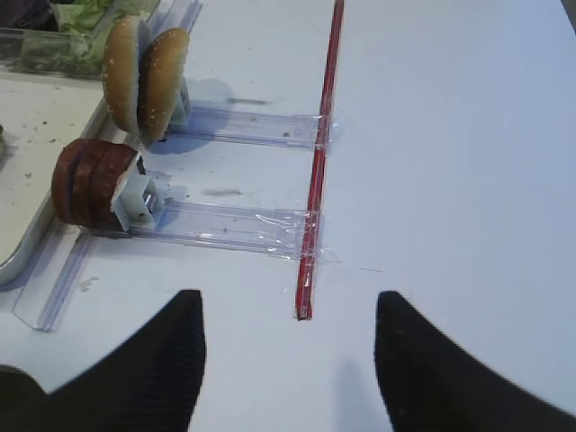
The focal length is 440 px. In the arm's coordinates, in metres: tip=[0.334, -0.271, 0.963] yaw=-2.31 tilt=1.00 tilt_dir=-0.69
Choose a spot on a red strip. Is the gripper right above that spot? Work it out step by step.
Red strip: pixel (304, 288)
Where the gripper would land: (308, 426)
Offset right in the image: about 0.000 m
Offset up in the image: about 0.086 m
Image right, in the arm's axes = (cos(yaw), sin(yaw)) = (cos(-2.31), sin(-2.31)) = (-0.674, -0.739)
Image up, in the arm's axes = (-sin(yaw), cos(yaw)) = (0.739, -0.674)
Move = offset right * image right + offset up * image up = 0.000 * (-0.674, -0.739) + 0.086 * (0.739, -0.674) = (0.064, -0.058) m
Goal = tip + move = (0.334, -0.271) + (0.064, -0.058) = (0.398, -0.329) m
Distance to move = sqrt(0.064^2 + (-0.058)^2) = 0.086 m
Lined up (within 0.02 m)? 0.086 >= 0.02, so no
